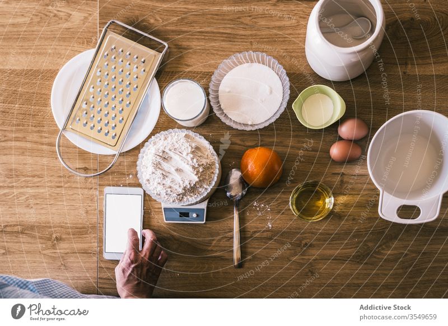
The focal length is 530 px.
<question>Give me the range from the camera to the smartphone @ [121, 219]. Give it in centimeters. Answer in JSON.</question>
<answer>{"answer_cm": 99.5}</answer>
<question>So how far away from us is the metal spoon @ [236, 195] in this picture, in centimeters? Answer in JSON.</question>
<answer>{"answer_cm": 97.3}</answer>
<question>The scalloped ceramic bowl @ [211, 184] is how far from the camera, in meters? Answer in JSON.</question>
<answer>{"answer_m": 0.944}</answer>
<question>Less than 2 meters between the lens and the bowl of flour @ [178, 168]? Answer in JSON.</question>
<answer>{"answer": true}</answer>
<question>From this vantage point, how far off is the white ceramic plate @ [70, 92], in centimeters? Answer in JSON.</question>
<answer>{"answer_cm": 100.7}</answer>
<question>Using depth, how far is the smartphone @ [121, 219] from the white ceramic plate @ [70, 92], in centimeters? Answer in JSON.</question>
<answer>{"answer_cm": 25.7}</answer>
